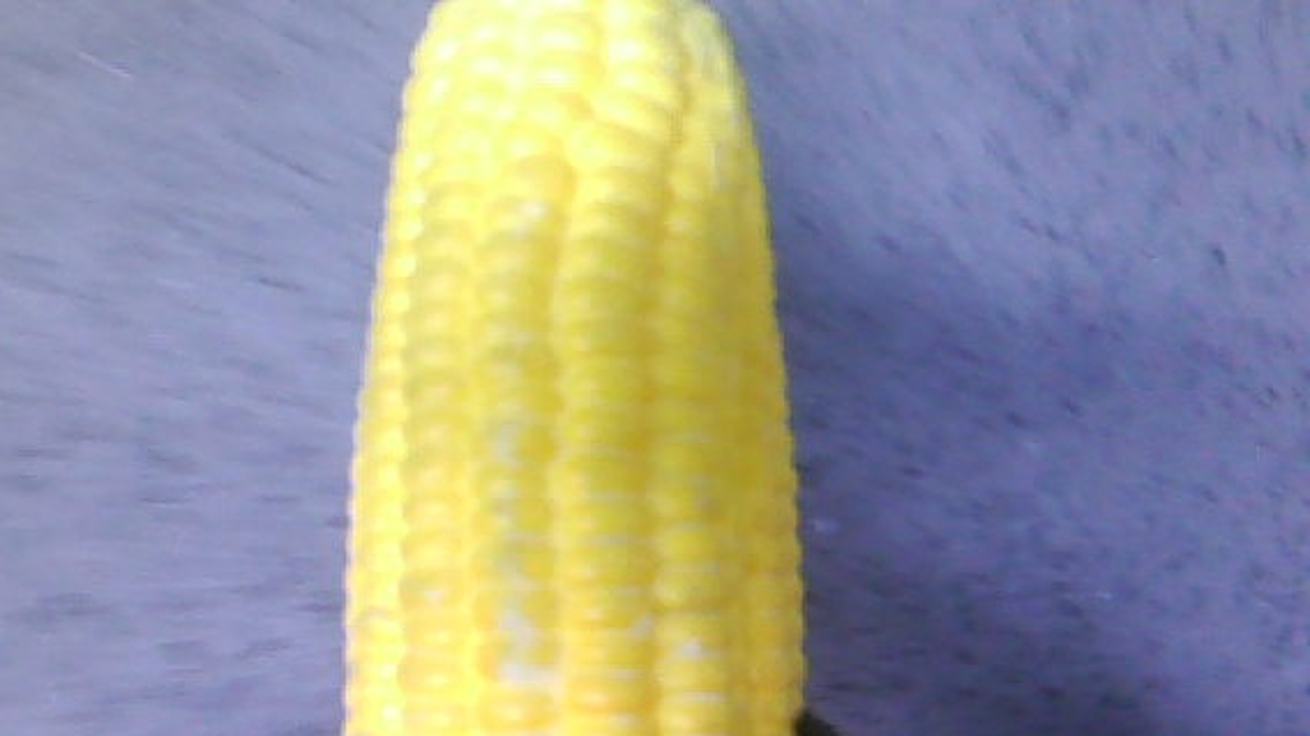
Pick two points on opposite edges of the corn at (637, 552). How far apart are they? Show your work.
Real size ≈ 4.2 cm
Edge pixels: (351, 560), (796, 549)
Size in the image = √((796 - 351)² + (560 - 549)²) = 445 px
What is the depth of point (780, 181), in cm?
20.6
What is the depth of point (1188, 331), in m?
0.205
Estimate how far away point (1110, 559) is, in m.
0.201
